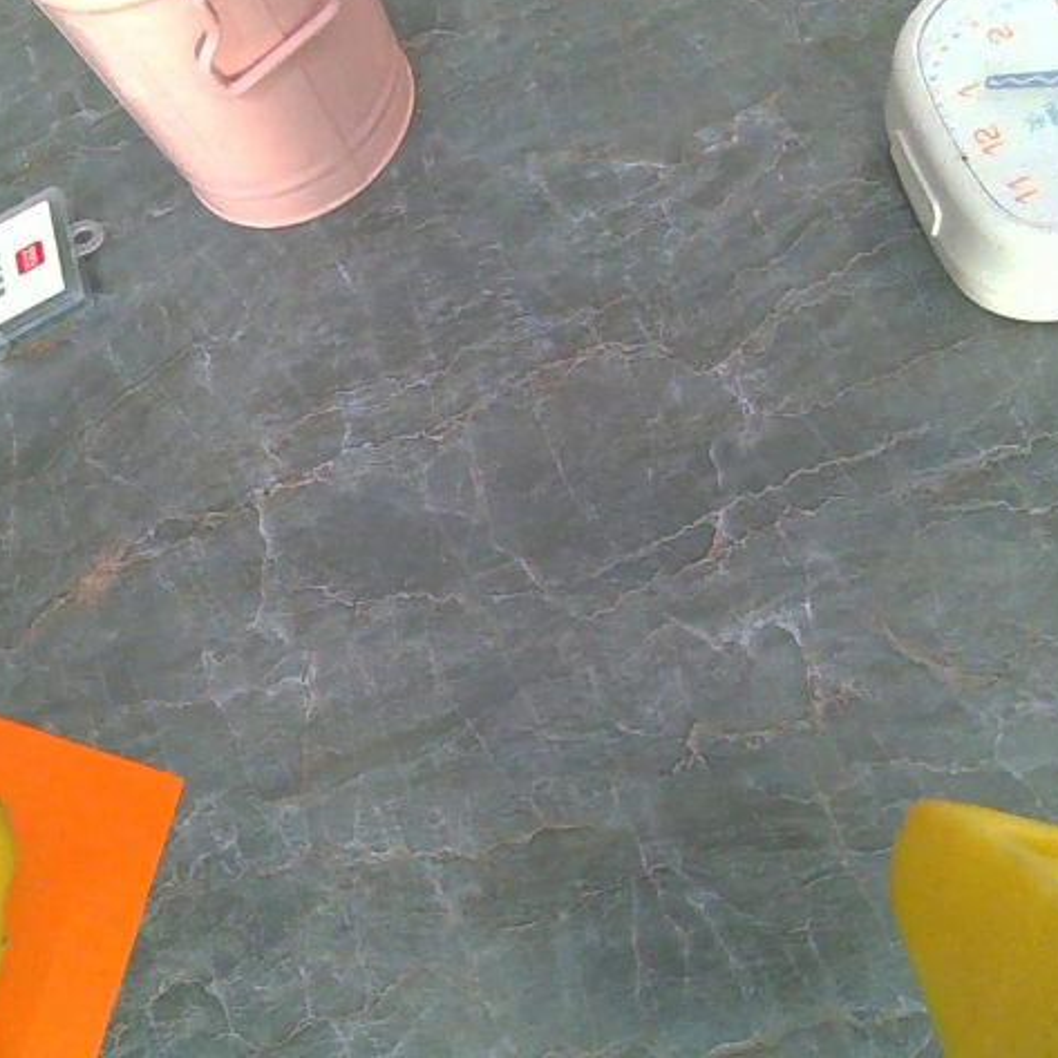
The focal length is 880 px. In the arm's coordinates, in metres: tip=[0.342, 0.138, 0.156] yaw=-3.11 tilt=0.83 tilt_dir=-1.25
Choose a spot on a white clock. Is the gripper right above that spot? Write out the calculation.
White clock: at (1034, 153)
Spot straight below the gripper: (621, 828)
Offset right in the picture ≈ 0.113 m
Offset up in the picture ≈ 0.155 m
Picture right, in the arm's axes = (cos(yaw), sin(yaw)) = (cos(-3.11), sin(-3.11)) = (-1.000, -0.032)
Picture up, in the arm's axes = (-sin(yaw), cos(yaw)) = (0.032, -1.000)
Move = offset right * picture right + offset up * picture up = 0.113 * (-1.000, -0.032) + 0.155 * (0.032, -1.000) = (-0.108, -0.159) m
New position = tip + move = (0.342, 0.138) + (-0.108, -0.159) = (0.234, -0.021) m
Length of the move = sqrt((-0.108)^2 + (-0.159)^2) = 0.192 m
Lined up (within 0.02 m)? 0.192 >= 0.02, so no
